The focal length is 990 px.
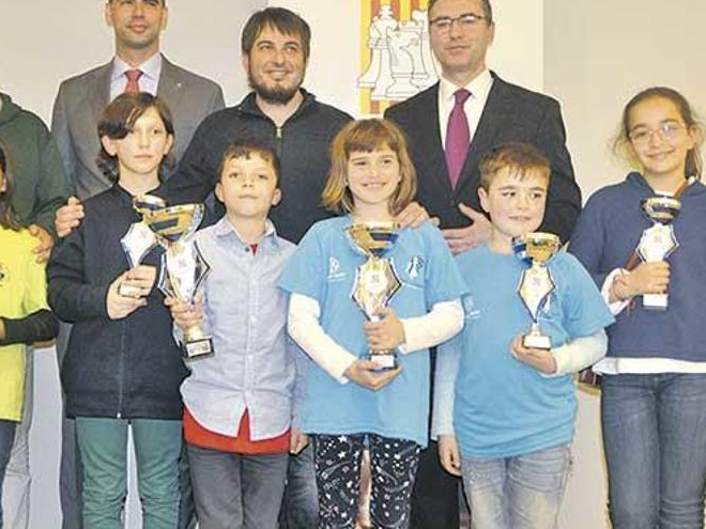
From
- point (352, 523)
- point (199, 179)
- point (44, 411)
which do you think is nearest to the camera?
point (352, 523)

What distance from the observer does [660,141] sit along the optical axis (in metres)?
3.39

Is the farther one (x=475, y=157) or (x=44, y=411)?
(x=44, y=411)

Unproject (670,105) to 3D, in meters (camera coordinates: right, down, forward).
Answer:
(1.08, -0.54, 3.40)

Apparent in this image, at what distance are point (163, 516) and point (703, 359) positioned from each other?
72.4 inches

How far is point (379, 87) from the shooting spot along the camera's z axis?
179 inches

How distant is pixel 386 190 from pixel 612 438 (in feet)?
3.71

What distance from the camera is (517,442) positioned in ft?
10.2

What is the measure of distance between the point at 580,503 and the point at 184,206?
9.67 feet

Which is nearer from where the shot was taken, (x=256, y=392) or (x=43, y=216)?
(x=256, y=392)

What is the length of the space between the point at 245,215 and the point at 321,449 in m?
0.79

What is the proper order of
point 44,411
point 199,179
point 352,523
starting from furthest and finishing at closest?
point 44,411
point 199,179
point 352,523

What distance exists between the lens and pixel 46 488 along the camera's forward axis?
16.0 feet

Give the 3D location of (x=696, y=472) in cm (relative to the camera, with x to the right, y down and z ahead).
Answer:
(113, 68, 329)

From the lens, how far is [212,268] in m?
3.15

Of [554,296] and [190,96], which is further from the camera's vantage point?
[190,96]

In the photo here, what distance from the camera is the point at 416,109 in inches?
151

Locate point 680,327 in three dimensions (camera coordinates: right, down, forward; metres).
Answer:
(1.08, 0.21, 3.30)

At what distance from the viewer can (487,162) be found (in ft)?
10.8

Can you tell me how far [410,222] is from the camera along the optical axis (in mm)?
3214

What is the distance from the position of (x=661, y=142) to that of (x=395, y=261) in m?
1.02

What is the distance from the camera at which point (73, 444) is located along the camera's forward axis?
3941mm

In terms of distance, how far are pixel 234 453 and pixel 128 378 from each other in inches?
16.6
